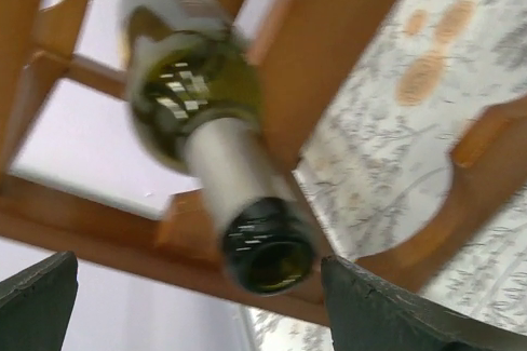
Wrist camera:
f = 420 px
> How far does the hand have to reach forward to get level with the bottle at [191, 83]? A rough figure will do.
6 cm from the fingertips.
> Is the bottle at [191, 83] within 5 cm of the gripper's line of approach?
Yes.
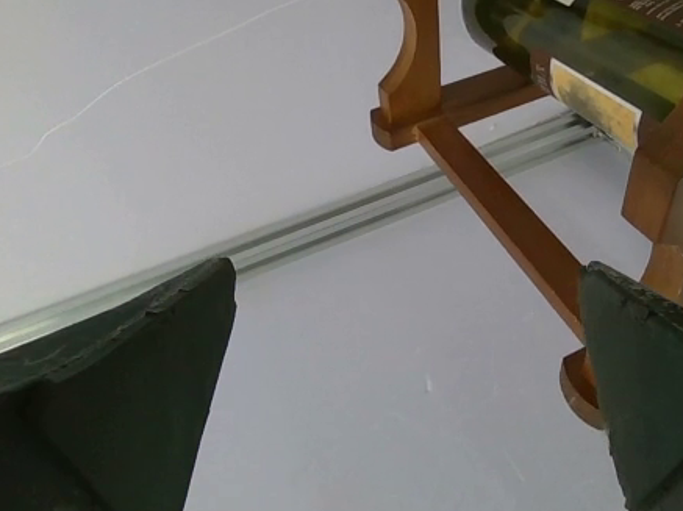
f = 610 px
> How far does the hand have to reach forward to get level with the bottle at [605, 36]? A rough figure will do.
16 cm from the fingertips.
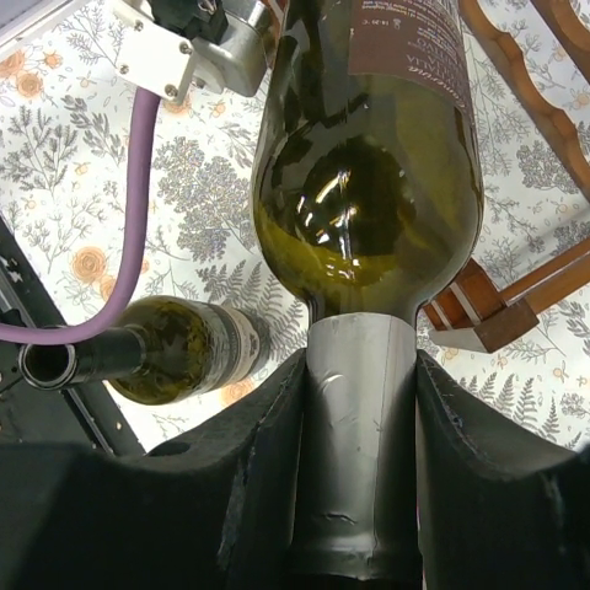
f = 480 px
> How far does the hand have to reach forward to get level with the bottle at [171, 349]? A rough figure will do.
9 cm from the fingertips.
